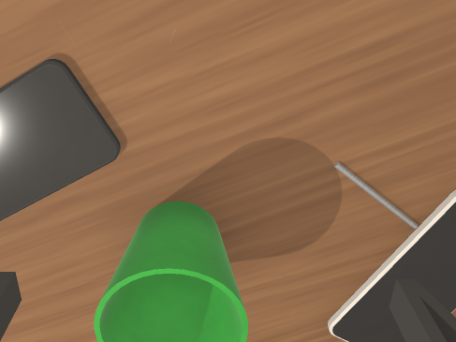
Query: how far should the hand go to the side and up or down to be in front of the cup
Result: Left by 2.2 centimetres and down by 13.8 centimetres.
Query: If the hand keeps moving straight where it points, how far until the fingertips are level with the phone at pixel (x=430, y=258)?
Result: 17.7 centimetres.
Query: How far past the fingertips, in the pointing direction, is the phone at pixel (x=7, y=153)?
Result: 17.2 centimetres.
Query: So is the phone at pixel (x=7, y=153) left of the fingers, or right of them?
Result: Left.
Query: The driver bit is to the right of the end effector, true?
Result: Yes.
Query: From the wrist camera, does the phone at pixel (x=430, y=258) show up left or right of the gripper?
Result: Right.
